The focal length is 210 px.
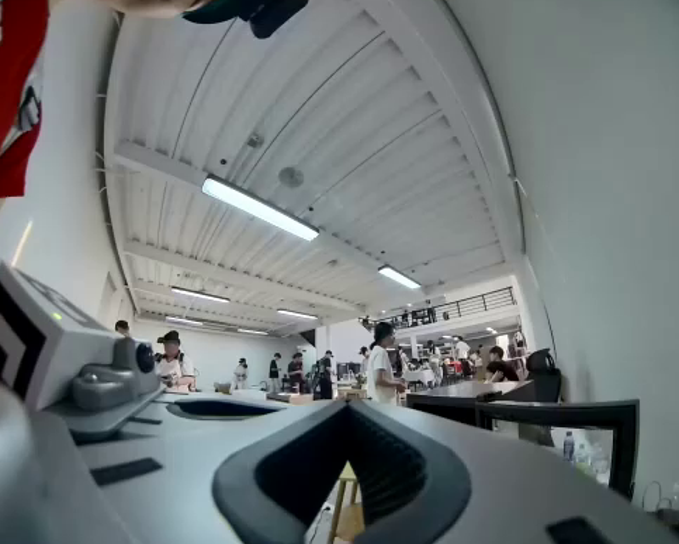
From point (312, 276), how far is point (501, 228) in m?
3.189

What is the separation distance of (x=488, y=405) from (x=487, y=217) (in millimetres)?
2849

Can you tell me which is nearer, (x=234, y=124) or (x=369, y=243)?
(x=234, y=124)

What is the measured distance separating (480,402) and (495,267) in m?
4.203

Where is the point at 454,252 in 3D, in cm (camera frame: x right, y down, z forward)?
(193.3, -36.6, 329.9)

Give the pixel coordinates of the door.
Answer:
(581,429)

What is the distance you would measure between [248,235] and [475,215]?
9.979 feet

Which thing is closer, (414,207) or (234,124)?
(234,124)

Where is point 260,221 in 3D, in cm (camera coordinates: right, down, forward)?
(-97.6, -63.8, 257.0)

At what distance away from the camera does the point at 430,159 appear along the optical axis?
5.939ft

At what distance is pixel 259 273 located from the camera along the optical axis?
3.814 m

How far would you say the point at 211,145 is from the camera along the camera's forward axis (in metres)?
1.596

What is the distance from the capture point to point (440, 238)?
296.1 cm

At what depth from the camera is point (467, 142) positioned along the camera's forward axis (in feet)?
4.901

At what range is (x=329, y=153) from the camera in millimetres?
1795

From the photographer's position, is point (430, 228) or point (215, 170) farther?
point (430, 228)

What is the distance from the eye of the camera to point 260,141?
163.5cm

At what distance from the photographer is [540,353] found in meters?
1.050
